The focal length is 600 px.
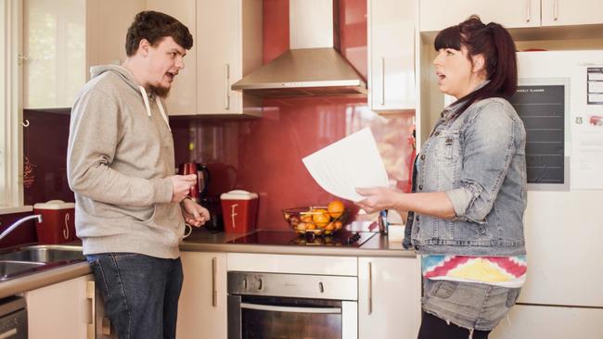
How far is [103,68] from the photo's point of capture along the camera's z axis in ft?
5.97

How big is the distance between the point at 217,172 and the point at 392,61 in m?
1.12

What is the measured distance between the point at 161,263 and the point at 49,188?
1.05 metres

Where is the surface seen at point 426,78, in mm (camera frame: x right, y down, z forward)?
(571, -418, 2736)

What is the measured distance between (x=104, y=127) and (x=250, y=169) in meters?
1.46

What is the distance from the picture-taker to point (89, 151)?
5.48 feet

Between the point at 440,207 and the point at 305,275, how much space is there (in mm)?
1053

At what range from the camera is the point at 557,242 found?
6.93ft

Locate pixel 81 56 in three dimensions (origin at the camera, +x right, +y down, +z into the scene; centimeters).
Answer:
(-91, -47, 246)

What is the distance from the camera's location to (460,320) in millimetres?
1488

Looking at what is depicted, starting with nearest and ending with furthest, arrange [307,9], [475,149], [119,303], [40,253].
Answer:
[475,149]
[119,303]
[40,253]
[307,9]

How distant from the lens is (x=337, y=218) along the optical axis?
272cm

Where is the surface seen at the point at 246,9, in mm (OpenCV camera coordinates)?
(-263, -763, 2852)

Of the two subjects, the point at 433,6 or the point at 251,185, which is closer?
the point at 433,6

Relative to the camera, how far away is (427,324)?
1.55 metres

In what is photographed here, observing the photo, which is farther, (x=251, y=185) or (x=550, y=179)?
(x=251, y=185)

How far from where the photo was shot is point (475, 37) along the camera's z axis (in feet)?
5.15

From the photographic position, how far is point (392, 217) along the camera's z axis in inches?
107

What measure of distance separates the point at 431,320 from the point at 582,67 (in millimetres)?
1132

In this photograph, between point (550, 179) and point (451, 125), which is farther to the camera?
point (550, 179)

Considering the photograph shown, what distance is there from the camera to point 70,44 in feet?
8.09

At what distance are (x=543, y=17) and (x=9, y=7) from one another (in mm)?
2129

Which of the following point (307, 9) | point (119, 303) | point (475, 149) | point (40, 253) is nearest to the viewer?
point (475, 149)
